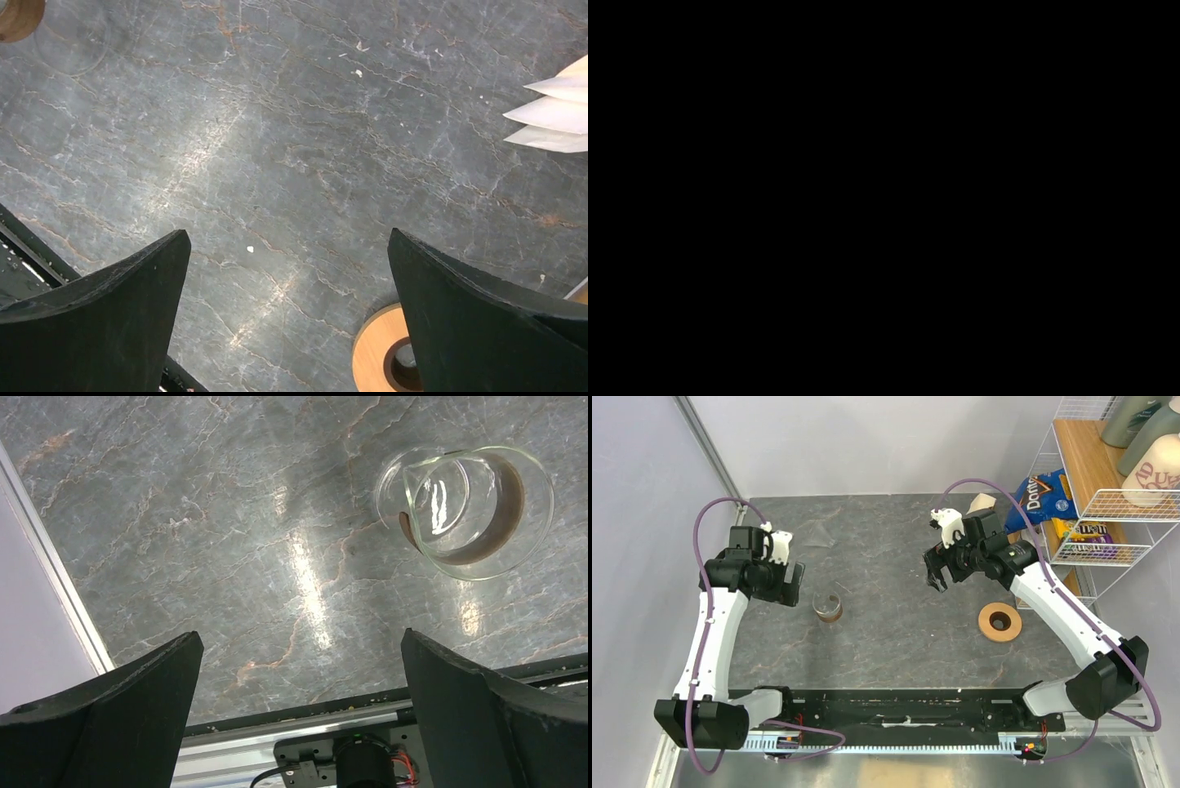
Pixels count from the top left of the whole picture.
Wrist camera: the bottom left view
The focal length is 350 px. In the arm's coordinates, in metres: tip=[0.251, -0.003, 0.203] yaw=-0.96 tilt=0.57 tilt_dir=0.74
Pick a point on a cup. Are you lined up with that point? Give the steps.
Cup: at (464, 510)
Spot straight below the gripper: (319, 549)
Offset right in the image: about 0.128 m
Offset up in the image: about 0.037 m
Image right, in the arm's axes = (cos(yaw), sin(yaw)) = (cos(-0.96), sin(-0.96)) = (0.574, -0.819)
Image up, in the arm's axes = (-sin(yaw), cos(yaw)) = (0.819, 0.574)
Move = offset right * image right + offset up * image up = 0.128 * (0.574, -0.819) + 0.037 * (0.819, 0.574) = (0.104, -0.084) m
Goal = tip + move = (0.251, -0.003) + (0.104, -0.084) = (0.355, -0.087) m
Length of the move = sqrt(0.104^2 + (-0.084)^2) = 0.134 m
Lined up (within 0.02 m)? 0.134 >= 0.02, so no
